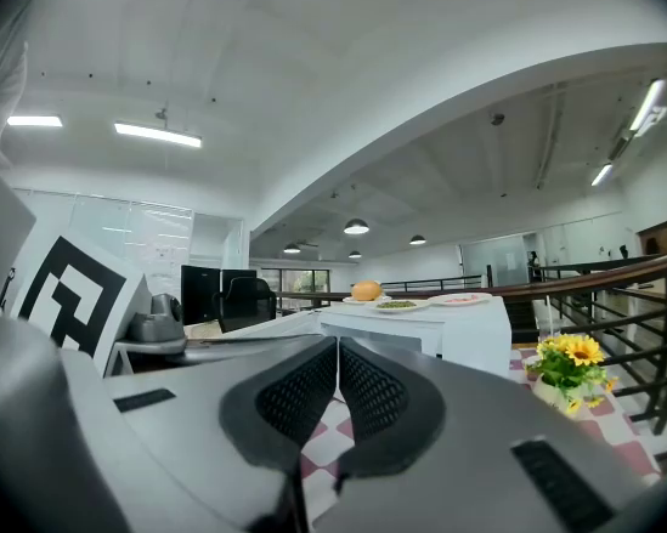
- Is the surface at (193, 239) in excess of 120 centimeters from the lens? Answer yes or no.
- yes
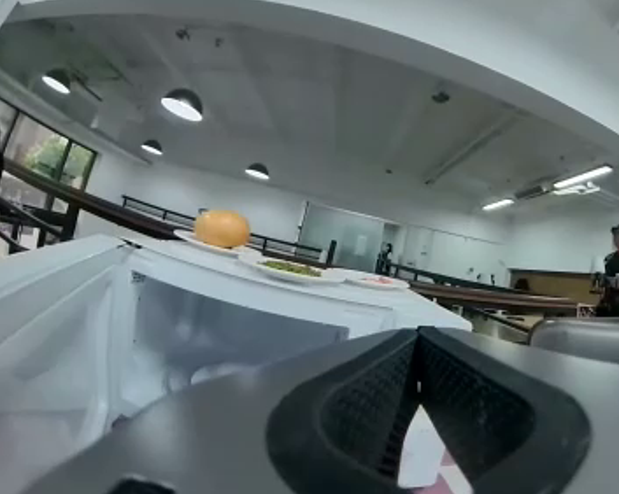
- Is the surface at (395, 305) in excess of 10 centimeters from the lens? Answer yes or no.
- yes
